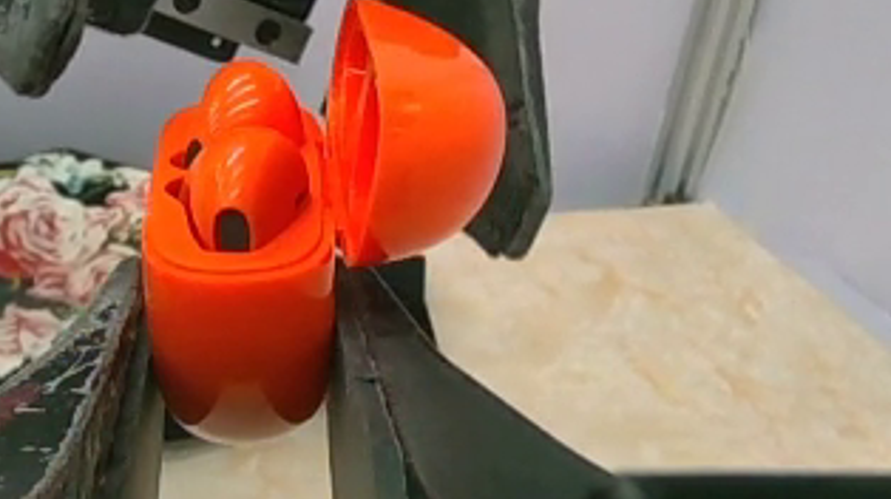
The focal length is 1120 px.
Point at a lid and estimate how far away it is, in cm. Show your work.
Position in the image: (412, 97)
Opposite edges: (415, 15), (415, 253)
Size in pixels = 253 − 15 = 238 px
Physical size ≈ 2.6 cm
Depth = focal length × physical size ÷ size in pixels = 1120 × 2.6 ÷ 238 = 12.2 cm
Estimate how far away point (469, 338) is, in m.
0.690
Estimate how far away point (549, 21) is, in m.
0.854
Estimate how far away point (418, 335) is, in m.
0.116
